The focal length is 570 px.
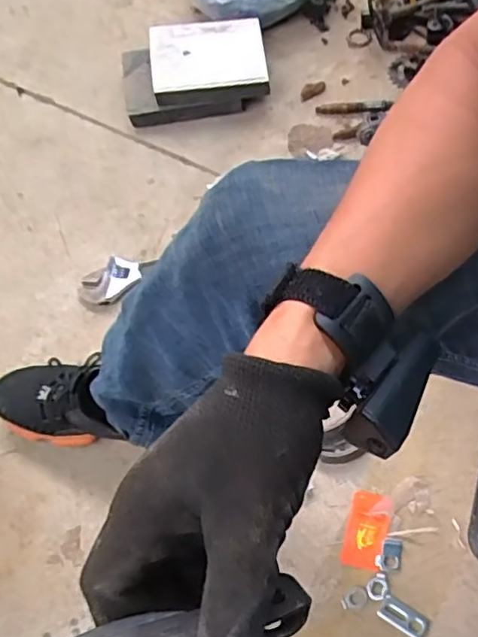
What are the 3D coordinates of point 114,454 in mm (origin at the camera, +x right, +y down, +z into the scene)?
(-150, 178, 760)

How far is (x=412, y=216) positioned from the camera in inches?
11.61

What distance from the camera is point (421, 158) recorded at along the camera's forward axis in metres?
0.30

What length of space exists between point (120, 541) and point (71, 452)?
575 mm

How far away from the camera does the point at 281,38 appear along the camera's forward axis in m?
1.09

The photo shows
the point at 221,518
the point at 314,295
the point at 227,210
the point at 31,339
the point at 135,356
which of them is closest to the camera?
the point at 221,518

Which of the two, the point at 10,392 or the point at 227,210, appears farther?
the point at 10,392

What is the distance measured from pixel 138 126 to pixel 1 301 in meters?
0.36

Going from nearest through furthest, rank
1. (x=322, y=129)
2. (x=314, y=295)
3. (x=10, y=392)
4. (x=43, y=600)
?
(x=314, y=295), (x=43, y=600), (x=10, y=392), (x=322, y=129)

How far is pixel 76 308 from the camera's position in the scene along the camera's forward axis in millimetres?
894

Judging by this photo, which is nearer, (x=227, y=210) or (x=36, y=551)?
(x=227, y=210)

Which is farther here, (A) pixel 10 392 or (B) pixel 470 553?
(A) pixel 10 392

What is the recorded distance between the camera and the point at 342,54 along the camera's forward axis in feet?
3.55

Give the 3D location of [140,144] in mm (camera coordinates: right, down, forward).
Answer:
(-148, -281, 1048)

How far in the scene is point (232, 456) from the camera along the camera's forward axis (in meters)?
0.23

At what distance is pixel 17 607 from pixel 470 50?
734 millimetres

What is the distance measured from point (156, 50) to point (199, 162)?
0.645 ft

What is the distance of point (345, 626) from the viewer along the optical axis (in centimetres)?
62.0

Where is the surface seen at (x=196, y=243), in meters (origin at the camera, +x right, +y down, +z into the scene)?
(-0.024, -0.048, 0.411)

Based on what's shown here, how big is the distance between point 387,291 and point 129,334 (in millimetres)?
305

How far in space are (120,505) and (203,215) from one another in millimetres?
213

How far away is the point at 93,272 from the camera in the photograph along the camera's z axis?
915mm

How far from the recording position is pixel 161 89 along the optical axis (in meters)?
1.01
